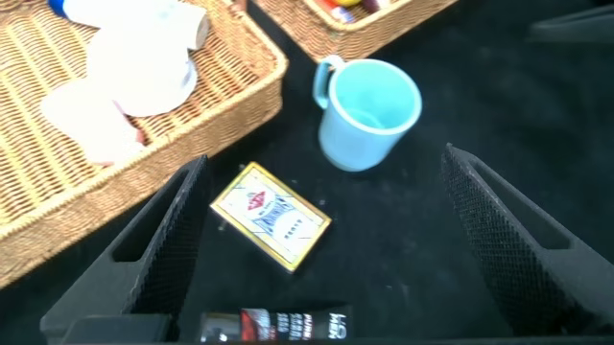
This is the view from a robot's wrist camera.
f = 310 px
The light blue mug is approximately 8.2 centimeters in width.
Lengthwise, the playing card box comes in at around 9.7 centimeters.
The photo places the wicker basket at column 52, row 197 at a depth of 28.8 centimeters.
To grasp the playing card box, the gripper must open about 6.1 centimeters.
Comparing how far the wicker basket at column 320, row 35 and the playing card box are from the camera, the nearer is the playing card box.
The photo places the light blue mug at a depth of 32.3 centimeters.
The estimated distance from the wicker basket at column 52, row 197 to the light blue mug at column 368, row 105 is 32.0 centimeters.
